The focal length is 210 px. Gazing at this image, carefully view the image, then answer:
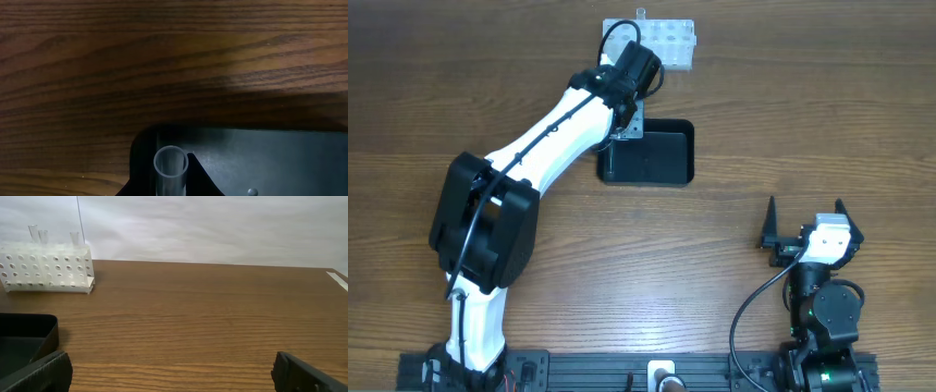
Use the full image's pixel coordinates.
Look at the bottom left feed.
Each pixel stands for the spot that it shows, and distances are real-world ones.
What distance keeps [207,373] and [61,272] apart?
0.35 metres

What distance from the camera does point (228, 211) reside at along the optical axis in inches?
22.50

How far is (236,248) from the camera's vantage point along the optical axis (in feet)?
2.06

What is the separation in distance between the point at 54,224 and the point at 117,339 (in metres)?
0.41

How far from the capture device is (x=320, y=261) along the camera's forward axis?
2.197ft

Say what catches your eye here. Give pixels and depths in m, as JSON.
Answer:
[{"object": "tray", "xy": [6, 342], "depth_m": 0.321}, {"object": "rack", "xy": [43, 268], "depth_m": 0.426}]

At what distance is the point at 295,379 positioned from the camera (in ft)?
0.26

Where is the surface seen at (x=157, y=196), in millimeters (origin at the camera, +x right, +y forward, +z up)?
(-43, 542, 249)

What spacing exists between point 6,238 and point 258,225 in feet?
2.30

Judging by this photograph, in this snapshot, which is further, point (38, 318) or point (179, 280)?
point (179, 280)

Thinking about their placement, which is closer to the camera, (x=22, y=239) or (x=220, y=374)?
(x=220, y=374)

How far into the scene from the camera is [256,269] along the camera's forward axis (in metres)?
0.63

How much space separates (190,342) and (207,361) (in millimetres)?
48

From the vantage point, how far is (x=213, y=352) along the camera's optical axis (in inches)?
13.21

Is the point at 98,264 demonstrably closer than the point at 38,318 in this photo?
No

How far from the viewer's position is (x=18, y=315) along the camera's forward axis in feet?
1.03

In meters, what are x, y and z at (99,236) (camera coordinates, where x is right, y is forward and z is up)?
(-0.209, 0.584, 0.160)

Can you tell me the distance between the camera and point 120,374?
0.939ft
